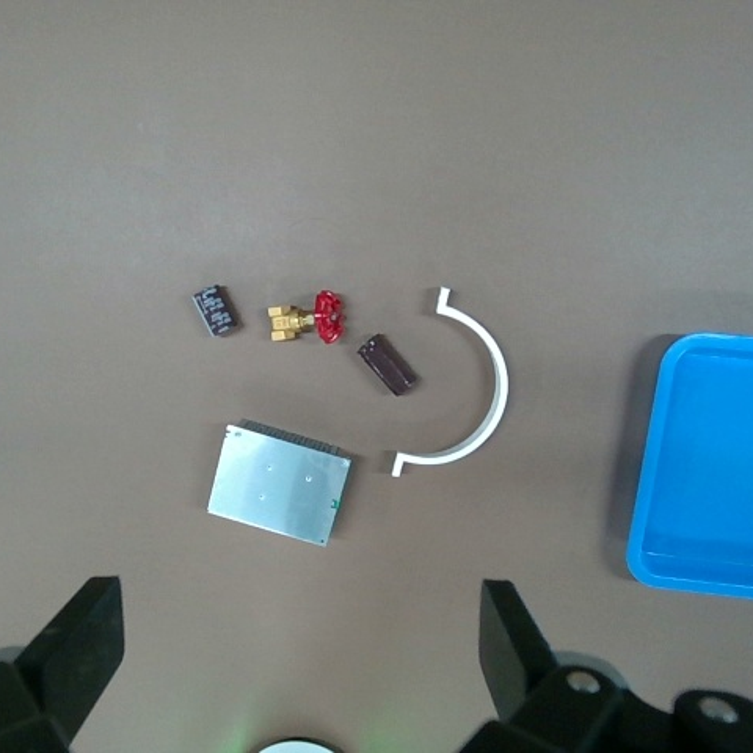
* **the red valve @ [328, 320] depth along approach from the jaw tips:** 17.1 inches
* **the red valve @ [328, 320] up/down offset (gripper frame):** 3.3 inches up
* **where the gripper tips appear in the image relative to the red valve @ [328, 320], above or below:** below
